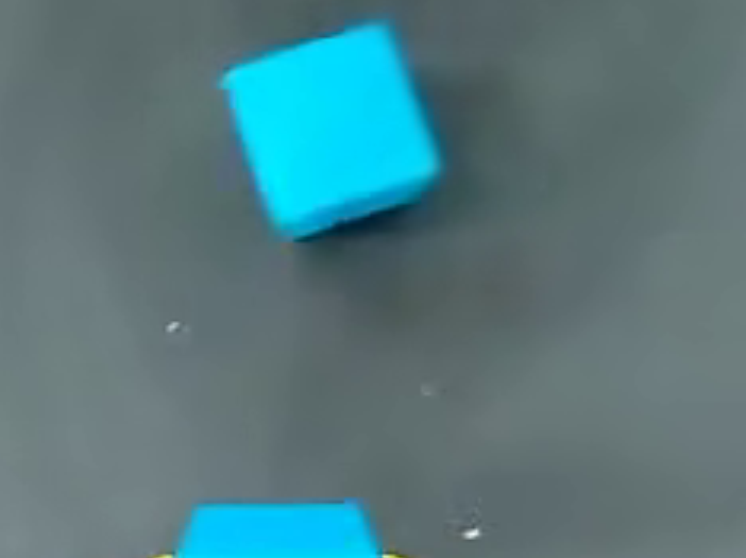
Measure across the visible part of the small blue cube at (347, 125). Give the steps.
True size ≈ 3.1 cm
Edges: (247, 159), (419, 101)
Size in the image = √((419 − 247)² + (159 − 101)²) = 182 px
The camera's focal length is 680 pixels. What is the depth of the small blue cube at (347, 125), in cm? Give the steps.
Distance = focal length × true size / size in the image = 680 × 3.1 / 182 = 11.6 cm
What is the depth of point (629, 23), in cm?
13.7
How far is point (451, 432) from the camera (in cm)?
14.0
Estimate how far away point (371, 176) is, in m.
0.111
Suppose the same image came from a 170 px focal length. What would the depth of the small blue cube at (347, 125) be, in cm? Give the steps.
Distance = focal length × true size / size in the image = 170 × 3.1 / 182 = 2.9 cm
